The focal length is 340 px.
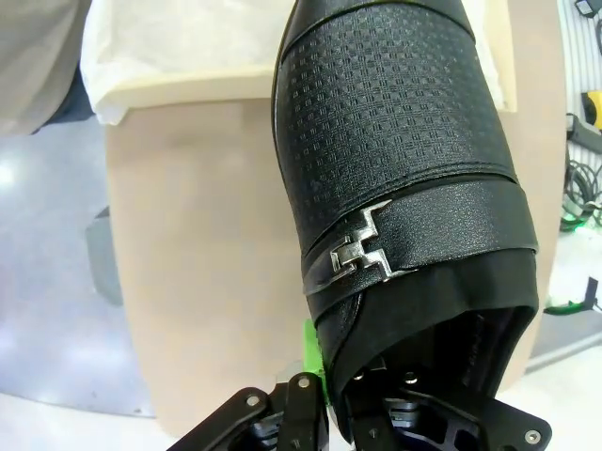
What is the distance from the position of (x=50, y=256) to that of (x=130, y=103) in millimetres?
1404

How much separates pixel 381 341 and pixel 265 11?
13.34 inches

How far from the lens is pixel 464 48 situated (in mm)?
108

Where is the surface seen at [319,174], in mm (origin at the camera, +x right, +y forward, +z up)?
(6, 115, 19)

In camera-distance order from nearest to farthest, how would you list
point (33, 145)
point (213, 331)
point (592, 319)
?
point (213, 331)
point (33, 145)
point (592, 319)

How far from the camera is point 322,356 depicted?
0.376 ft

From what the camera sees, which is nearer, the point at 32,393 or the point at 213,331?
the point at 213,331

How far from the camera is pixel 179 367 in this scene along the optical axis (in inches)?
15.32

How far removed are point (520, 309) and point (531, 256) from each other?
0.064ft

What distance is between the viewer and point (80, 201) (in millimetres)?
1168

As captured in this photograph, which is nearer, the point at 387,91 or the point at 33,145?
the point at 387,91

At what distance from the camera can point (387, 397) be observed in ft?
0.307

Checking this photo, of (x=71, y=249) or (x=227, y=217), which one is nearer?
(x=227, y=217)

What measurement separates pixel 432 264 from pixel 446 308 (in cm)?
1.3

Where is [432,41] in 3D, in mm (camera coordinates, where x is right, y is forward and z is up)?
(46, 103, 68)

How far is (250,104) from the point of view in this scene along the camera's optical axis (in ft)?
1.075

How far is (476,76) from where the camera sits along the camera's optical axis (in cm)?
10.6

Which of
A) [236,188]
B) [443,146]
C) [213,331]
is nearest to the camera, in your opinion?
[443,146]

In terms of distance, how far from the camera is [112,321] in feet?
4.309

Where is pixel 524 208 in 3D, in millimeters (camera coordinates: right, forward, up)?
(72, 95, 8)

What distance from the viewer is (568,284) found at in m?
0.510

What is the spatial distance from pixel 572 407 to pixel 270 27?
2.191m

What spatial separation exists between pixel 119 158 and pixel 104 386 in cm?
160.2
